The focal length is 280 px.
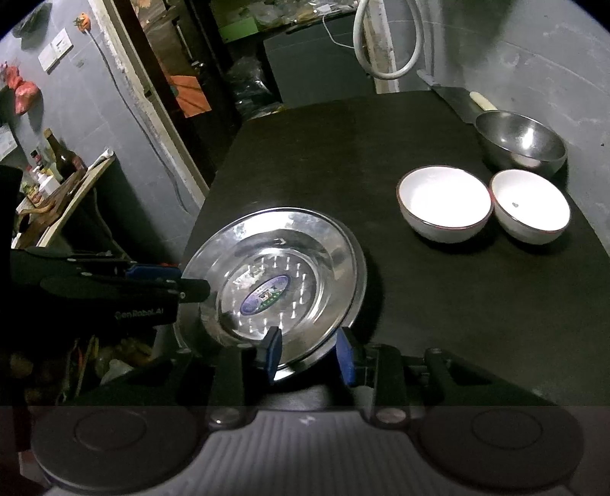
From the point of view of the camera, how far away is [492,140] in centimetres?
27.7

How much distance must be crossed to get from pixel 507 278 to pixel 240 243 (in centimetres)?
24.8

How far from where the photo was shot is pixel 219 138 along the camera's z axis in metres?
1.584

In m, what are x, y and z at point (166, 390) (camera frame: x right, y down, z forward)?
(-0.037, 0.033, 0.061)

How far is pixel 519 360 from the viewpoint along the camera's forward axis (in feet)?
0.513

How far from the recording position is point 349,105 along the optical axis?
0.476 metres

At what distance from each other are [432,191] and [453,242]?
0.060m

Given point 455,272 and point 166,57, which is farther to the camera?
point 166,57

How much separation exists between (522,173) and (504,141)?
0.090 m

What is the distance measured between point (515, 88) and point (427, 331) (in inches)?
15.43

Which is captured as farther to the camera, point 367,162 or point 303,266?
point 367,162

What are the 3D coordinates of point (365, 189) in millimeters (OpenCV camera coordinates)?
(63, -84, 308)

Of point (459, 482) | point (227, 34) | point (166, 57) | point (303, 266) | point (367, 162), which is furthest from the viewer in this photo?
point (227, 34)

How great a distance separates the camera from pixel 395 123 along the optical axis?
0.395m

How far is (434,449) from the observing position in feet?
0.137

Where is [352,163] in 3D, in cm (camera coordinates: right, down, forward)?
(5.5, -12.9, 34.8)

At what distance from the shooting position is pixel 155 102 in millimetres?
723

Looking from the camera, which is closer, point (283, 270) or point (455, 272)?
point (455, 272)

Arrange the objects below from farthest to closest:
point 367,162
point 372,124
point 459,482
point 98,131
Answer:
1. point 98,131
2. point 372,124
3. point 367,162
4. point 459,482

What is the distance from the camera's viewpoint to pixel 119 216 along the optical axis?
40.53 inches

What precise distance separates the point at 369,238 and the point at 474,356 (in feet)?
0.470

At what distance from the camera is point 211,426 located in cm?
5.0
